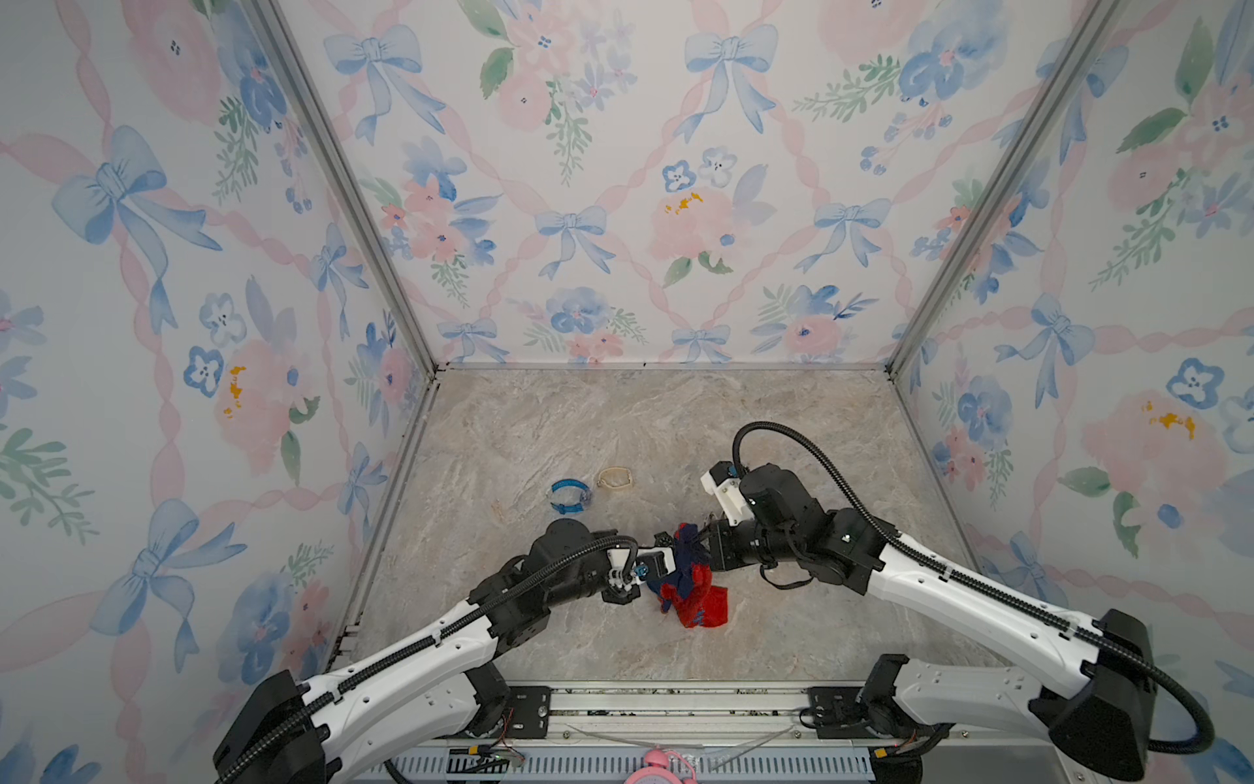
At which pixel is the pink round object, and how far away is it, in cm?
(668, 760), 72.2 cm
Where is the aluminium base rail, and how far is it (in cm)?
(592, 716), 76.7 cm
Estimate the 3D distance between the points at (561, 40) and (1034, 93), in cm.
77.3
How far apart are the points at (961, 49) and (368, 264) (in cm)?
110.9
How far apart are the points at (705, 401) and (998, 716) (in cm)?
77.9
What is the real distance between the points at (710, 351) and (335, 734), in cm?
103.8
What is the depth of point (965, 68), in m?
0.779
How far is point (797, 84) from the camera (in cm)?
80.4
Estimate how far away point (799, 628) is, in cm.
84.5
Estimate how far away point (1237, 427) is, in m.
0.548
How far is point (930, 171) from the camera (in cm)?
90.4
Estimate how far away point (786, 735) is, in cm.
74.8
